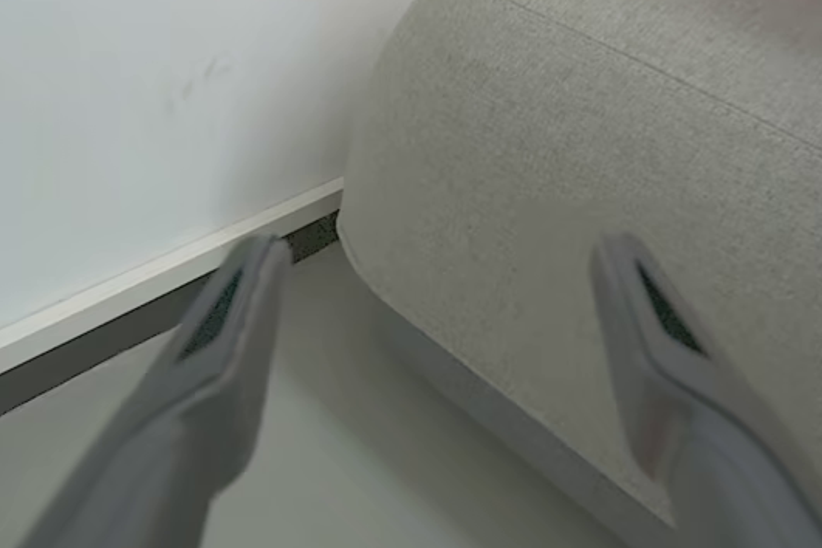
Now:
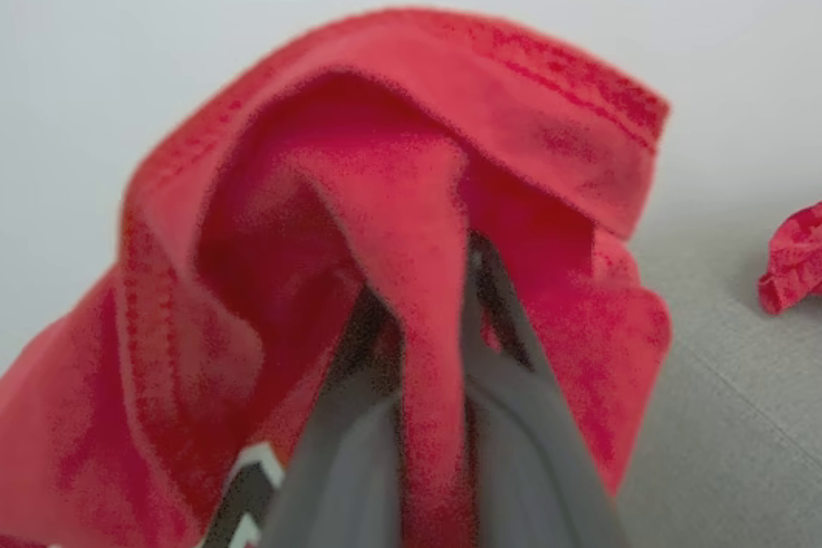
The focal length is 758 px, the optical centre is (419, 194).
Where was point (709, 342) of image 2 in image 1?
[641, 33]
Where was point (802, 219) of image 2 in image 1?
out of view
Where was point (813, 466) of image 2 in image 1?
out of view
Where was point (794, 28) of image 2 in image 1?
out of view
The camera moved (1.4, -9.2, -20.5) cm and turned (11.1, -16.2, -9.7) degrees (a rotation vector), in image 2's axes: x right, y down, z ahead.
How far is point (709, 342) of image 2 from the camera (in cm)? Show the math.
In image 1: (641, 33)
Lens distortion: small
Corrected for the turn = (641, 33) rotated by (-11.1, 16.2, 9.7) degrees = (910, 235)
Parallax in x = 910 - 709 = 201 px
Pixels from centre = 910 - 419 = 491 px
Depth = (focal length * move right - pixels from centre * move ahead) / parallax = (758 * 1.4 - 491 * (-20.5)) / 201 = (1061.2 - (-10065.5)) / 201 = 11126.7 / 201 = 55.4 cm
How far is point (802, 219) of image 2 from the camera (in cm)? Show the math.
In image 1: out of view, so can't triangulate
Depth: about 59.5 cm
